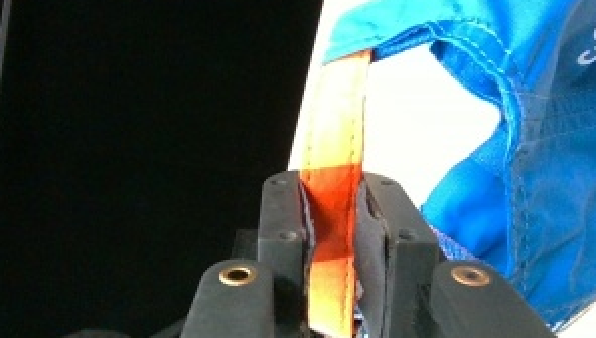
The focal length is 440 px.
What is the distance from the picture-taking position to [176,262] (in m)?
1.271

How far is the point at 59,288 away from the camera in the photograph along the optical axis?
1.127m

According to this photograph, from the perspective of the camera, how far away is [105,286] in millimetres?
1186

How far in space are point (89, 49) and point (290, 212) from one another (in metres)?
1.099

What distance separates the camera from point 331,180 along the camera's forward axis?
11.3 cm

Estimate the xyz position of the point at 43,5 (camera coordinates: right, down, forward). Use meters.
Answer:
(-0.566, -0.364, 0.961)

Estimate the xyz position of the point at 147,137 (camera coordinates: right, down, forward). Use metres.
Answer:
(-0.394, -0.081, 1.140)

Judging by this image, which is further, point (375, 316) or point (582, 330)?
point (582, 330)

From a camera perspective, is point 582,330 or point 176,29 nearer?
point 582,330

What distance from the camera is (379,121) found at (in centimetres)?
47.5

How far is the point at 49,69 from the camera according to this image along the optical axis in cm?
99.5

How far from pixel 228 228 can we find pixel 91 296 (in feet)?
1.377

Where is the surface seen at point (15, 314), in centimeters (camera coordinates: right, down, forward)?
(-72.1, 37.2, 108.3)

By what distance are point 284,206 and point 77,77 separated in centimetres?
109.4

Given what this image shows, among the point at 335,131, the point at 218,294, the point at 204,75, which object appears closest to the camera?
the point at 218,294

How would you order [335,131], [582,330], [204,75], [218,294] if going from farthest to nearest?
[204,75], [582,330], [335,131], [218,294]

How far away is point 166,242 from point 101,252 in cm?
17.2

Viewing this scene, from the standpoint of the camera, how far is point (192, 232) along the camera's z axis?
4.166 ft

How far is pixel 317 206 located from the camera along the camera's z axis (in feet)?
0.373

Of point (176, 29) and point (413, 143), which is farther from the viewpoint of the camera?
point (176, 29)

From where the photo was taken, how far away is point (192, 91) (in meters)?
1.165

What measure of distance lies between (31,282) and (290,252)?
124.5cm

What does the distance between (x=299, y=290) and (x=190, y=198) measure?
1.201 m
